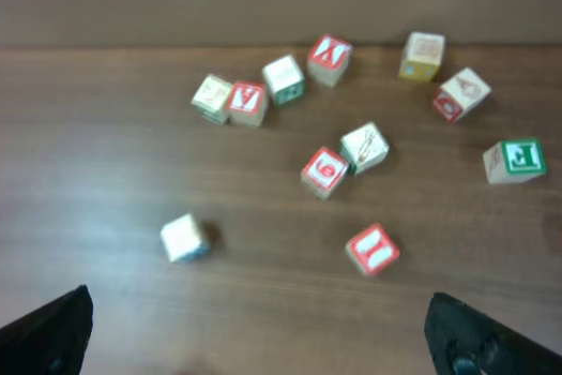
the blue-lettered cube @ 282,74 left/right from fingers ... 0.020 m right
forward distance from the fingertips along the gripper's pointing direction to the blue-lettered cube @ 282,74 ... 0.267 m
